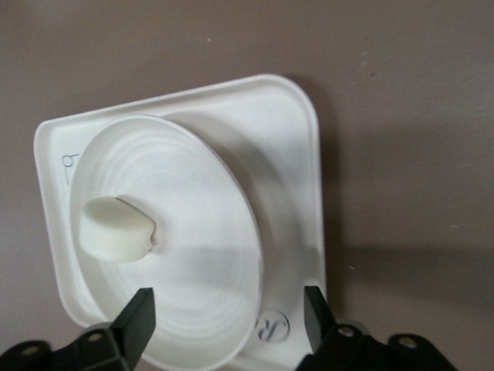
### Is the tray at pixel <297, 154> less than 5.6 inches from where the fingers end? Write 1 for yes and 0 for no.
1

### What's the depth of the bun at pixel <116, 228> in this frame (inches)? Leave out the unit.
9.0

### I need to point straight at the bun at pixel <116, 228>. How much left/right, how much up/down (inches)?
3.5 to the left, 0.8 up

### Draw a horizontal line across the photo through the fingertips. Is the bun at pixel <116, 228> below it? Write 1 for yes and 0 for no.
0

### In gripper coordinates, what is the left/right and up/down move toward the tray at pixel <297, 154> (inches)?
1.6 to the right, 3.0 up

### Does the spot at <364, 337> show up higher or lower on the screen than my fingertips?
lower

